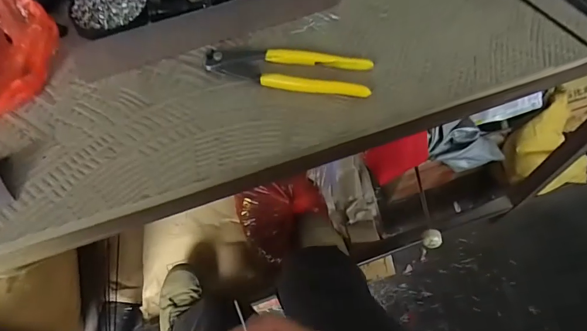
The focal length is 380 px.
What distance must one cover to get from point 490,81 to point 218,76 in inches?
10.66

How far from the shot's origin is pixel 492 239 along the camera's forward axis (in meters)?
1.12

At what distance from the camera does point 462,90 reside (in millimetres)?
377

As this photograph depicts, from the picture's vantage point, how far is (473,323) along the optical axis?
1.03 meters

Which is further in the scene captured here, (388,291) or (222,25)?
(388,291)

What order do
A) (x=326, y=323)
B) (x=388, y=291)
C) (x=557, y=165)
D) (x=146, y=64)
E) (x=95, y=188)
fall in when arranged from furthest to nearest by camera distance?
(x=388, y=291), (x=557, y=165), (x=326, y=323), (x=146, y=64), (x=95, y=188)

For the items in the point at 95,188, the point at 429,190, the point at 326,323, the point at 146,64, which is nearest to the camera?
the point at 95,188

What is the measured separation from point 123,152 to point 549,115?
1.08 metres

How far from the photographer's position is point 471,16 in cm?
43.1

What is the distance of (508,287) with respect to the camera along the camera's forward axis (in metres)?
1.06

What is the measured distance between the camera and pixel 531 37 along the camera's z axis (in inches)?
16.16

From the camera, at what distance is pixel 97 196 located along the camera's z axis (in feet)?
1.05

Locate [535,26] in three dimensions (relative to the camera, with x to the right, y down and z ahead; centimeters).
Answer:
(26.3, -15.1, 41.9)

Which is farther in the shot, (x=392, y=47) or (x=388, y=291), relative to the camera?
(x=388, y=291)

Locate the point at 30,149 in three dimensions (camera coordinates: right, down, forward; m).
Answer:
(-0.239, -0.014, 0.350)

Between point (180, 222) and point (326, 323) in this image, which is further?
point (180, 222)

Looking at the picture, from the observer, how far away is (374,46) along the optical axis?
15.95 inches

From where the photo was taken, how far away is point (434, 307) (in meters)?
1.04

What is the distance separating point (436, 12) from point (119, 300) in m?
1.05

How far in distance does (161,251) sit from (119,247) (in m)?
0.15

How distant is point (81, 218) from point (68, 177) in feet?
0.14

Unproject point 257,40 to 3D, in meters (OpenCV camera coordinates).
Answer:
(-0.039, -0.135, 0.415)

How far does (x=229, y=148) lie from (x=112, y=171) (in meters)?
0.10
